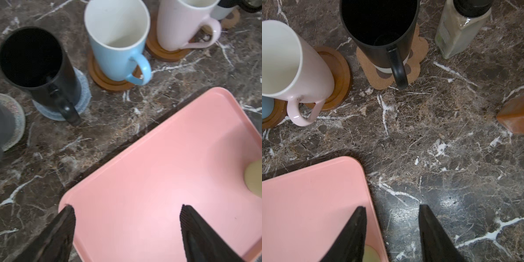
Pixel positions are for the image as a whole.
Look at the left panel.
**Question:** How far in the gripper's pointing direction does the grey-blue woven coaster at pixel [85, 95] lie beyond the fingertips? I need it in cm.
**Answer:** 21.7

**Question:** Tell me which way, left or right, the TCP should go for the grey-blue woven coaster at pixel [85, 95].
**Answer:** left

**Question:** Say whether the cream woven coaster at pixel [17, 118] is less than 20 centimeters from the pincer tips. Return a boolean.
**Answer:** False

